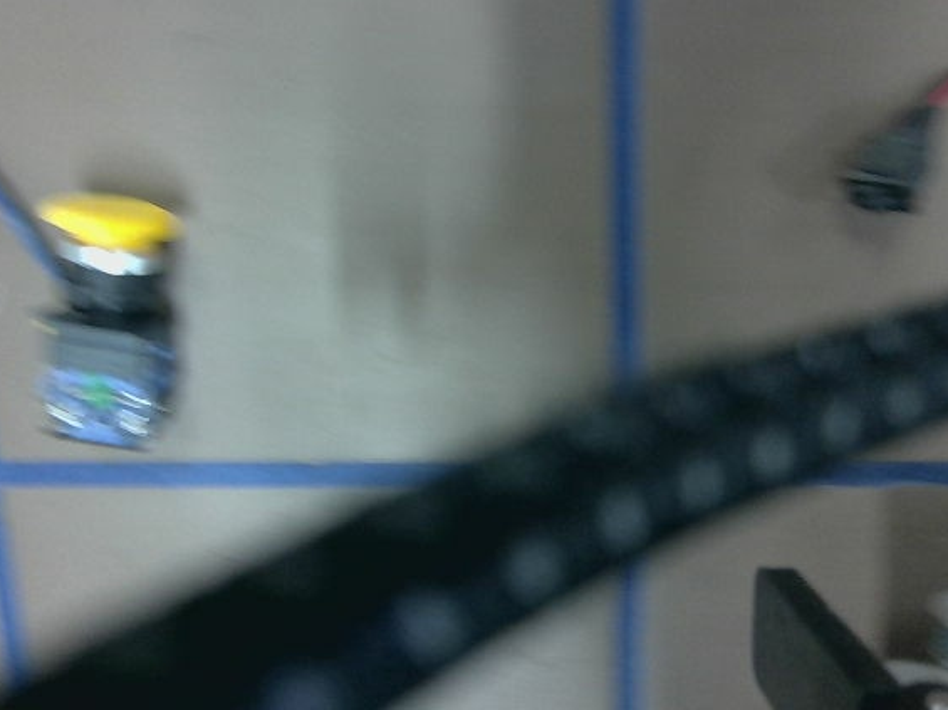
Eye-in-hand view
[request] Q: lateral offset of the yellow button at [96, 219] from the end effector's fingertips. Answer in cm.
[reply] Left by 12.6 cm
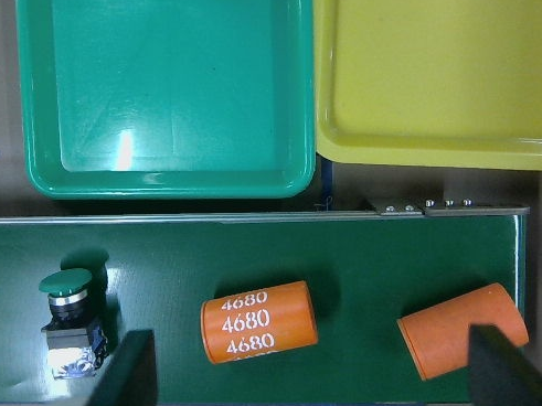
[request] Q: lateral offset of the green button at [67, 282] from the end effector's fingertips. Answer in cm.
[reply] Left by 16.8 cm
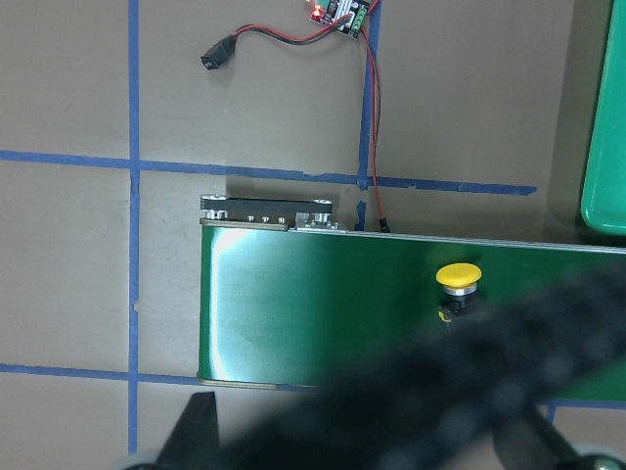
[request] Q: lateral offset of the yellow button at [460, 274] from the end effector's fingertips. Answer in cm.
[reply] Right by 11.7 cm
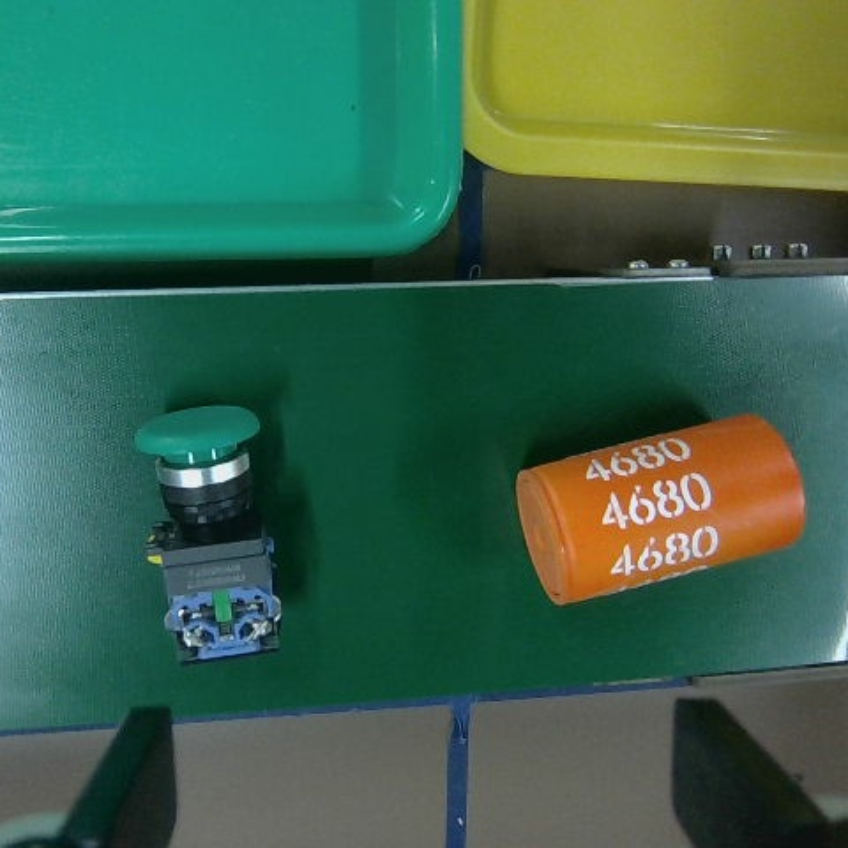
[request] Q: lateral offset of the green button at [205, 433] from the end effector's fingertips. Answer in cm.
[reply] Left by 5.9 cm
